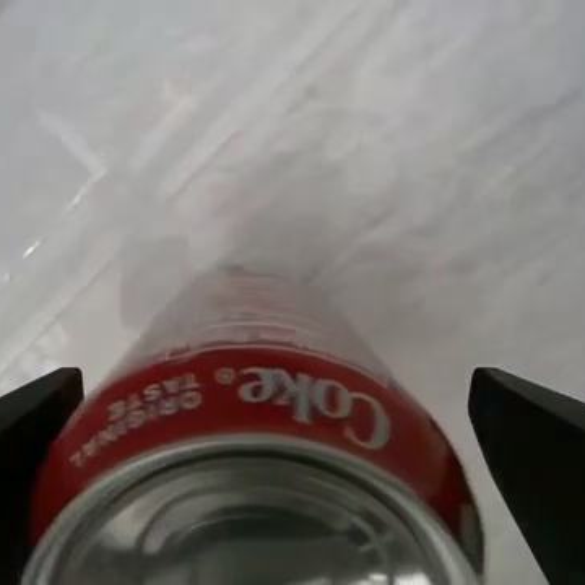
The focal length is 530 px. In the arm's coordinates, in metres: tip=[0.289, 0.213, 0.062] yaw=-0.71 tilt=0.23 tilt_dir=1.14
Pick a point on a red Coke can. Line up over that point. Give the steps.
Red Coke can: at (251, 405)
Going straight down, the gripper lands at: (271, 389)
Error right in the picture ≈ -0.003 m
Error up in the picture ≈ 0.012 m, after correcting for the viewing angle (in raw pixels, the point is below the landing spot)
Picture right, in the arm's axes = (cos(yaw), sin(yaw)) = (cos(-0.71), sin(-0.71)) = (0.758, -0.652)
Picture up, in the arm's axes = (-sin(yaw), cos(yaw)) = (0.652, 0.758)
Move = error right × picture right + error up × picture up = -0.003 × (0.758, -0.652) + 0.012 × (0.652, 0.758) = (0.006, 0.011) m
Goal = tip + move = (0.289, 0.213) + (0.006, 0.011) = (0.295, 0.224) m
Length of the move = √(0.006² + 0.011²) = 0.013 m
Already lined up (within 0.02 m)? 0.013 < 0.02, so yes
